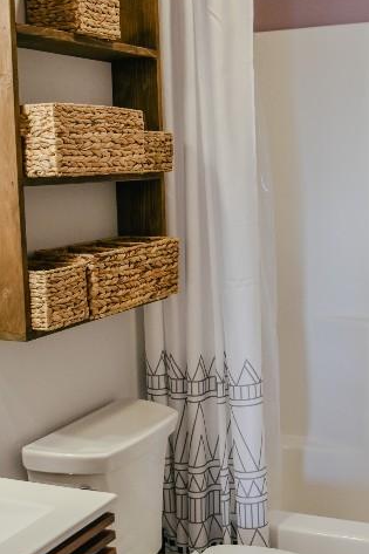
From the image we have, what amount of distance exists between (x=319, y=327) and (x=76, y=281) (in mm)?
1461

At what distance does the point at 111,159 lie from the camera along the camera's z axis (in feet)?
7.04

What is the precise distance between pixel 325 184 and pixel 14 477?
1628 millimetres

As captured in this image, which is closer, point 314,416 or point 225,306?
point 225,306

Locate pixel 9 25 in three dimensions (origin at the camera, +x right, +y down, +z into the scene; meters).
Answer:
(-0.34, -0.49, 1.87)

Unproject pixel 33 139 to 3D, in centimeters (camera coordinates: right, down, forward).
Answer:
(-31, -28, 194)

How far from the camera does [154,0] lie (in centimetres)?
243

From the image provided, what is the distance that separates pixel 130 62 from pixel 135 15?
0.12 metres

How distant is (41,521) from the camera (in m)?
1.60

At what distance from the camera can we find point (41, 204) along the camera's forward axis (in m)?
2.23

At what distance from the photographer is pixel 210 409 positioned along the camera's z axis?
2.69 metres

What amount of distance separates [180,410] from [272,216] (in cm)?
62

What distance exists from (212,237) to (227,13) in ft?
1.97

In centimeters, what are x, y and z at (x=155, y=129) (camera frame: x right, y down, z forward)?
(-8, -38, 244)

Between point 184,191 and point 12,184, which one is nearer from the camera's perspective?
point 12,184

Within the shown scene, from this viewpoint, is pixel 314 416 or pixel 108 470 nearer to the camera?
pixel 108 470

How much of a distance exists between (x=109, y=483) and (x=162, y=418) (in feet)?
0.88

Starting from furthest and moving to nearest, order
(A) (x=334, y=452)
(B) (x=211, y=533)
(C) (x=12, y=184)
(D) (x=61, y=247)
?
(A) (x=334, y=452) > (B) (x=211, y=533) > (D) (x=61, y=247) > (C) (x=12, y=184)

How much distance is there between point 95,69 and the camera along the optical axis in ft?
8.00

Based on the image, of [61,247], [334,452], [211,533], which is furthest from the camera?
[334,452]

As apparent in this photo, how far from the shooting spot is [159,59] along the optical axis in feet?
8.06

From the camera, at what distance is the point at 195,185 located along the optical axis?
8.52 ft

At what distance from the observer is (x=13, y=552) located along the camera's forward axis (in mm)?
1475
